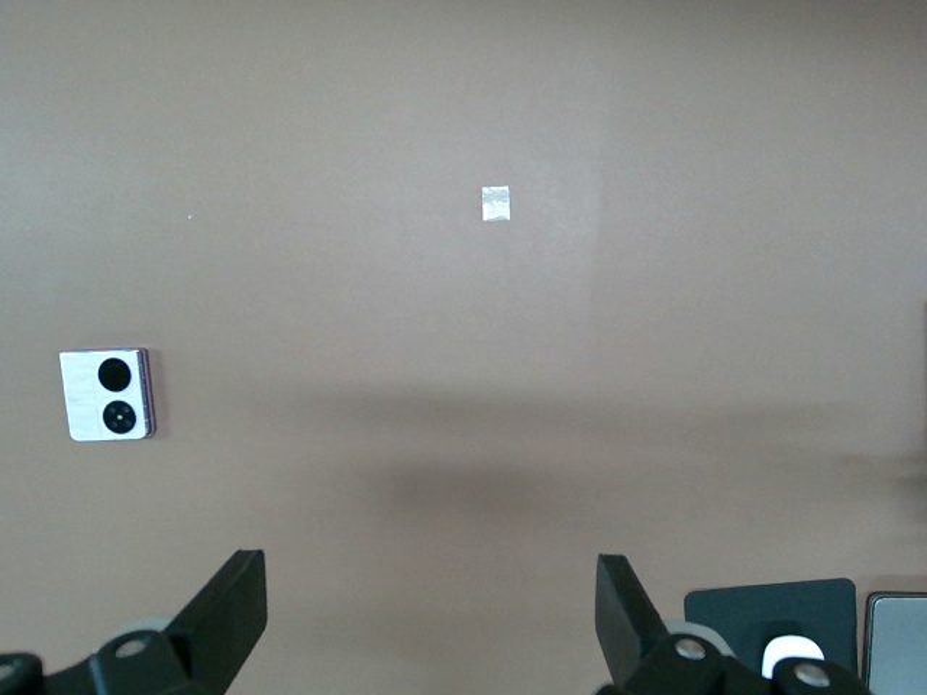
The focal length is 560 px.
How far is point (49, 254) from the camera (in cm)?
51.5
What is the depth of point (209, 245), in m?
0.510
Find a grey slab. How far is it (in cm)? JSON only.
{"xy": [898, 639], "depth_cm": 52.8}
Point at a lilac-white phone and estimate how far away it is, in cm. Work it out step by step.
Location: (105, 394)
Opposite edges: (103, 351), (111, 440)
Apparent size = √((111 − 103)² + (440 − 351)²) = 89 px
True size ≈ 8.4 cm
Distance = focal length × true size ÷ apparent size = 560 × 8.4 ÷ 89 = 52.9 cm
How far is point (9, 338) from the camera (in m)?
0.526
